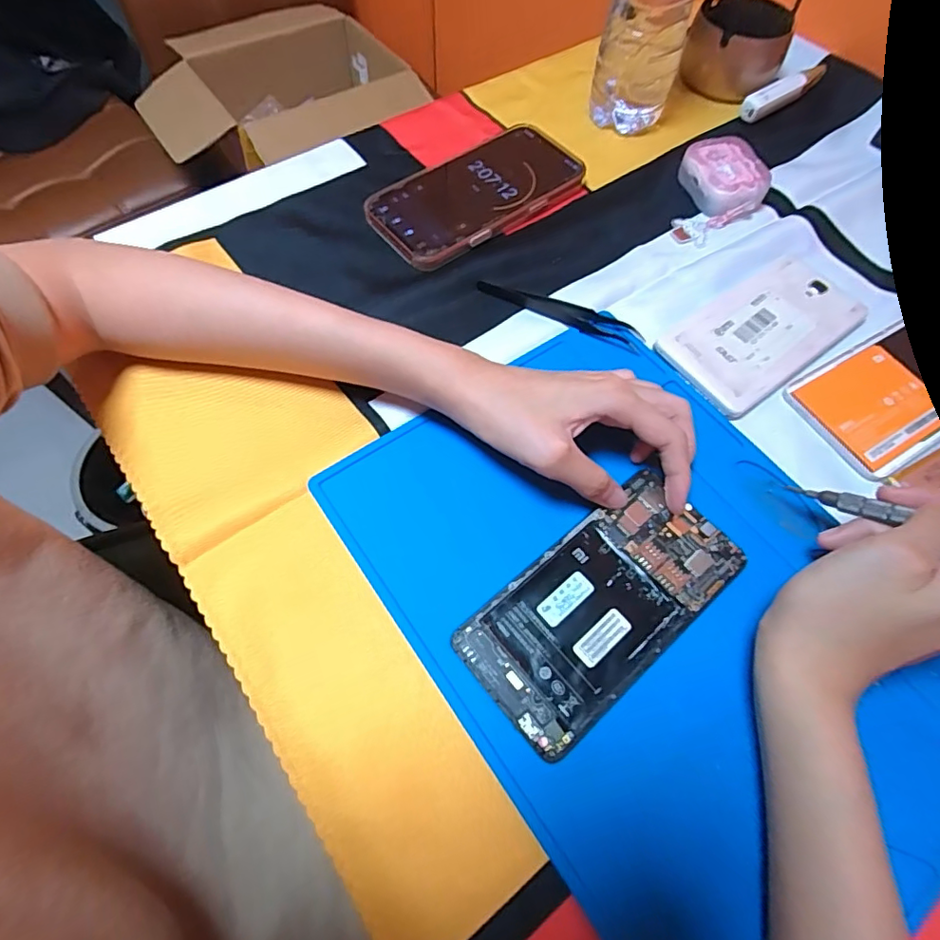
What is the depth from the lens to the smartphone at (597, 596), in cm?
27.4
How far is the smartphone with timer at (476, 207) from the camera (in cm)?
41.4
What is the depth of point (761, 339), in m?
0.35
